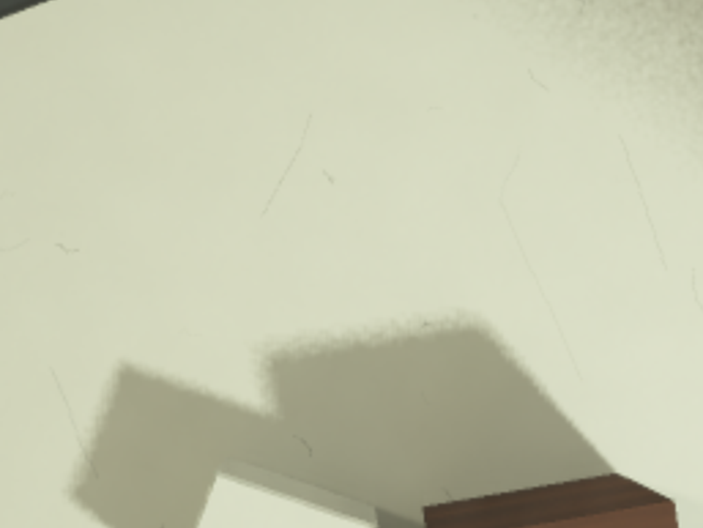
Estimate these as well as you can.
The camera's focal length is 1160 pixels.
Question: In this picture, how far from the camera is the surface at [67, 507] in centimeters?
Answer: Approx. 27.7 cm.

Question: I need to know if the surface at [381, 343] is closer than 18 cm to the camera. (Y/N)
Answer: N.

Question: Is the surface at [25, 181] more distant from the camera than 12 cm? (Y/N)
Answer: Y.

